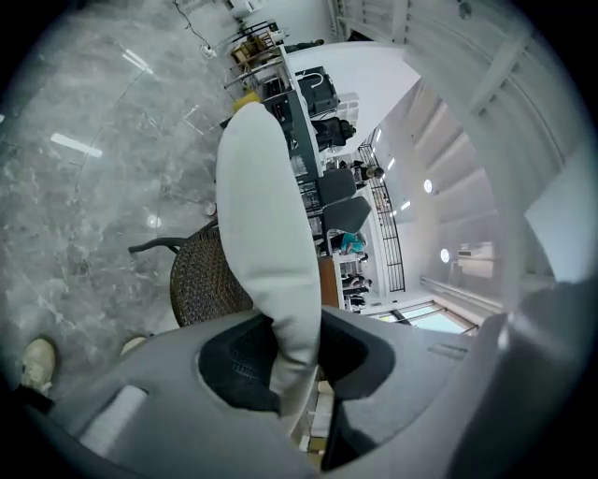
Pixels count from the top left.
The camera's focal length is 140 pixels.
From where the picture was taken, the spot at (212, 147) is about 3.1 ft away.
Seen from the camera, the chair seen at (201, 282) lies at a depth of 1.2 ft.
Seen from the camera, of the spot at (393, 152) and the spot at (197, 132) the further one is the spot at (393, 152).
